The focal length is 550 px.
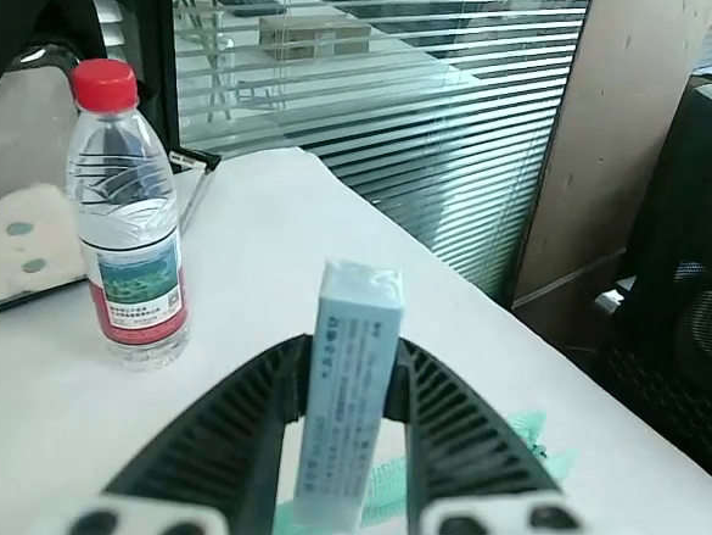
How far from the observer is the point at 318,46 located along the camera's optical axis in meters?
0.698

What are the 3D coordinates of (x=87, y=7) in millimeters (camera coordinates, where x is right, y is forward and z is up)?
(-198, 405, 191)

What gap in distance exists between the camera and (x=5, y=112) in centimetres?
38.6

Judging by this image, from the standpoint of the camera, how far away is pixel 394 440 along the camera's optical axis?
0.405 metres

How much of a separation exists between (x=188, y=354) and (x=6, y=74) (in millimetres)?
236

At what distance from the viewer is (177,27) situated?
0.582 m

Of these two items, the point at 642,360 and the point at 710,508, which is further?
the point at 642,360

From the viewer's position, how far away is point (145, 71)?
1.845 feet

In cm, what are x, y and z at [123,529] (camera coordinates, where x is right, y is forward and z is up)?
(-3.1, 7.4, -3.5)

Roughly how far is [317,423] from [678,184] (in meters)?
0.522

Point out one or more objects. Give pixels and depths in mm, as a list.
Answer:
- red cap (106,88): 292 mm
- pale blue box (354,323): 123 mm

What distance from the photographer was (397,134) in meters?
0.859

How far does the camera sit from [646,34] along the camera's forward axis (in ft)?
3.242

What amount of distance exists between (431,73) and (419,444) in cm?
80.7

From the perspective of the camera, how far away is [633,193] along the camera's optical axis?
126.9 centimetres

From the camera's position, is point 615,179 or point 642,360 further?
point 615,179

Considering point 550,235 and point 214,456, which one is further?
point 550,235
